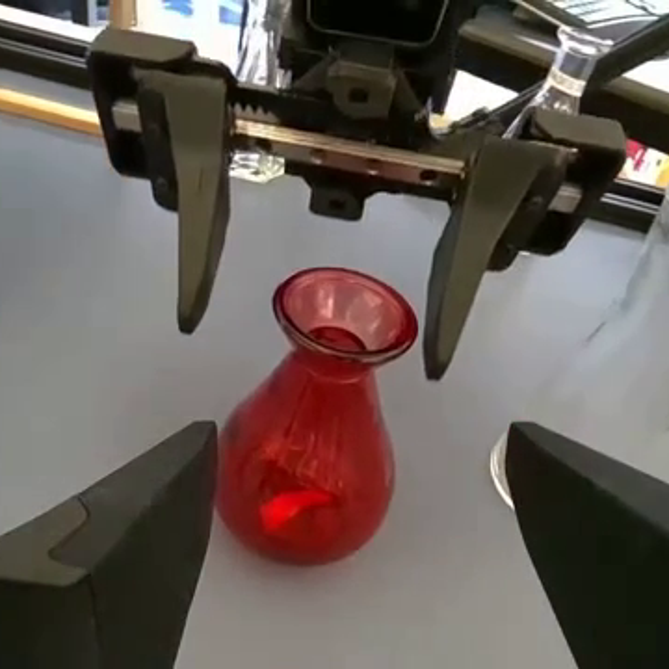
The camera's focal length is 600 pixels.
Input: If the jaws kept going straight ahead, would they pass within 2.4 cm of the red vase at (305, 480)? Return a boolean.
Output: false
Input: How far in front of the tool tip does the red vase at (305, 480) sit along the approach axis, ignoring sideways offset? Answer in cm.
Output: 6.2 cm
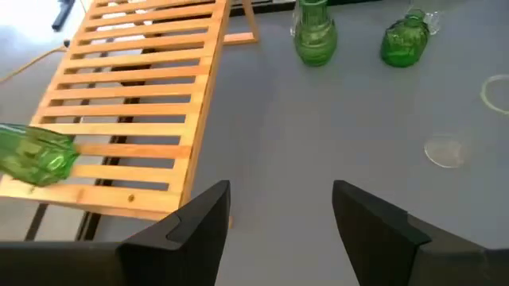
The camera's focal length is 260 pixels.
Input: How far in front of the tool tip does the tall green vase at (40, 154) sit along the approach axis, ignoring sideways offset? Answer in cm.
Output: 16.0 cm
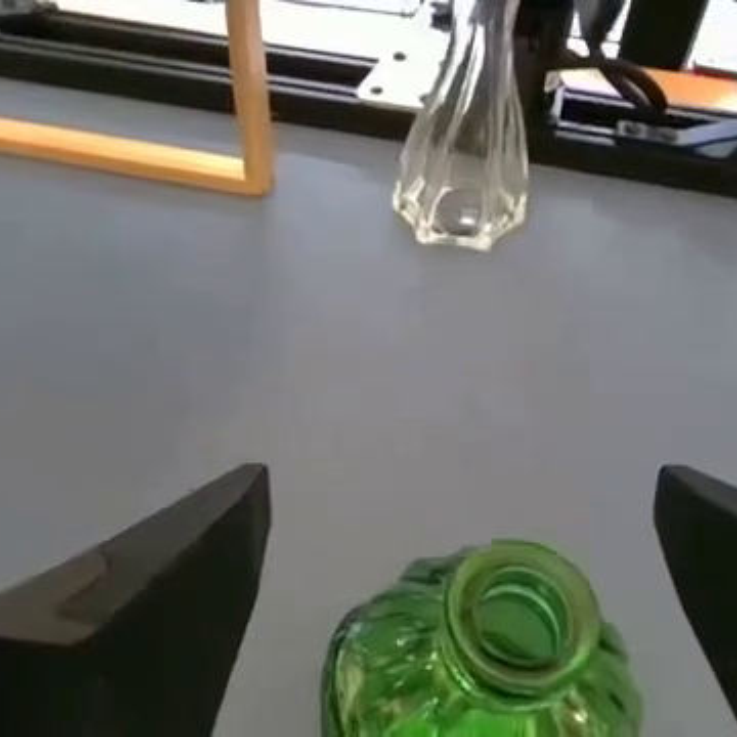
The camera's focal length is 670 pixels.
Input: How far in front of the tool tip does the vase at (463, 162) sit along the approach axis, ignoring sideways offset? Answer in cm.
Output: 22.8 cm
